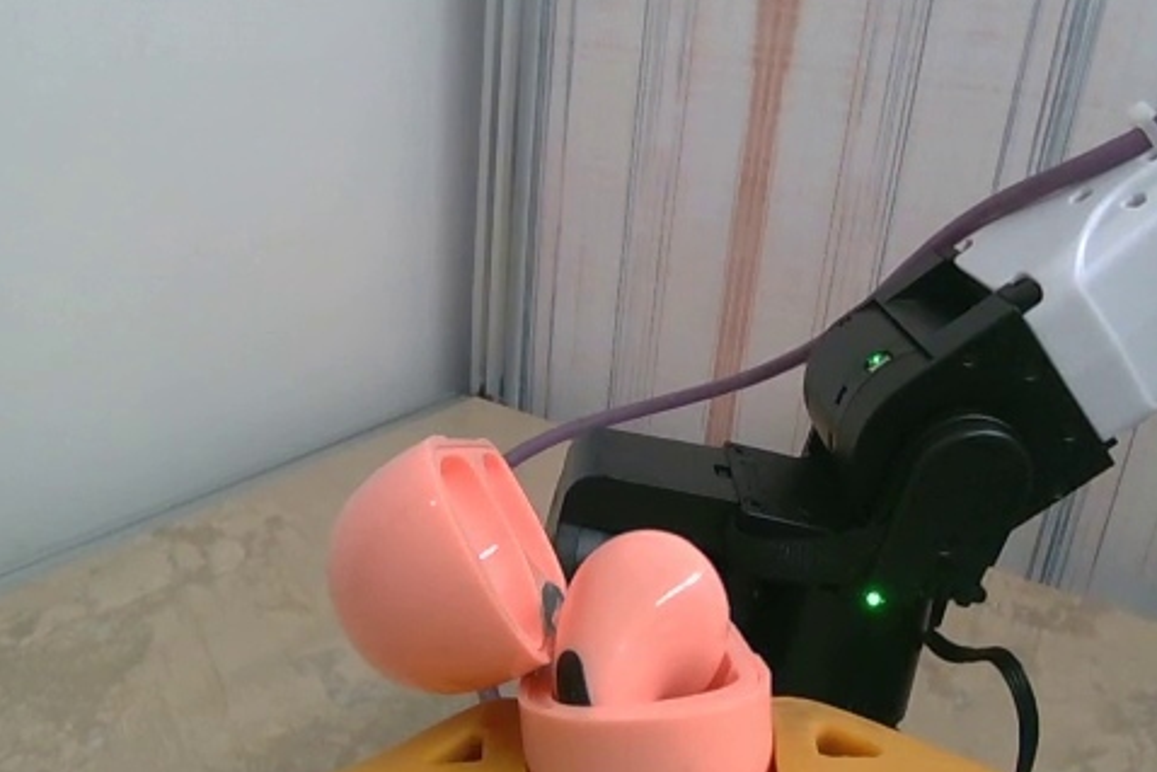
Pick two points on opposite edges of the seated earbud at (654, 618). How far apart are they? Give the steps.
Physical size ≈ 1.5 cm
Edges: (557, 618), (727, 618)
Size in the image = 727 - 557 = 170 px
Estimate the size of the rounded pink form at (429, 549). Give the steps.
Physical size ≈ 2.0 cm
Edges: (387, 465), (497, 684)
Size in the image = √((497 - 387)² + (684 - 465)²) = 245 px
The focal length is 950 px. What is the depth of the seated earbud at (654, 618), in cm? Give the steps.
Depth = focal length × physical size / size in the image = 950 × 1.5 / 170 = 8.4 cm
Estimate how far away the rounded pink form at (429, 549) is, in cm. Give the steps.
Depth = focal length × physical size / size in the image = 950 × 2.0 / 245 = 7.8 cm
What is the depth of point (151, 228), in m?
0.683
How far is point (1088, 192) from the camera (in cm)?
27.4
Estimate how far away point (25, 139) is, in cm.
59.3
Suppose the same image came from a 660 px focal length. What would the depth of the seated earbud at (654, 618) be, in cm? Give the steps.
Depth = focal length × physical size / size in the image = 660 × 1.5 / 170 = 5.8 cm
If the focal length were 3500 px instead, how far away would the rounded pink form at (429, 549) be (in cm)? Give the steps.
Depth = focal length × physical size / size in the image = 3500 × 2.0 / 245 = 28.6 cm
